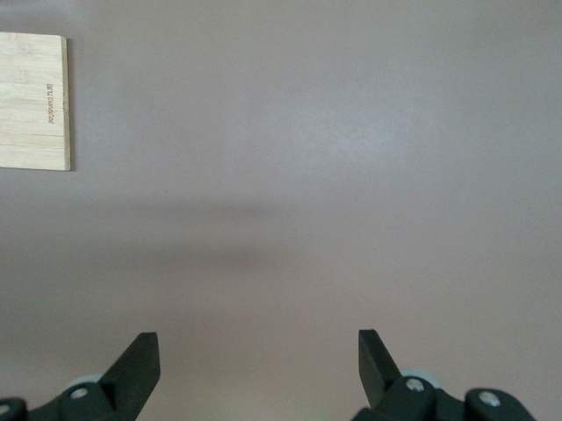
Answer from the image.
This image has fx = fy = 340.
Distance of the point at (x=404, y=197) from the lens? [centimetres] roughly 63.0 centimeters
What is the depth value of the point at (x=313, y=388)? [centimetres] roughly 69.1 centimeters
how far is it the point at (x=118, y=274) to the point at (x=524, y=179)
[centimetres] roughly 79.1 centimeters
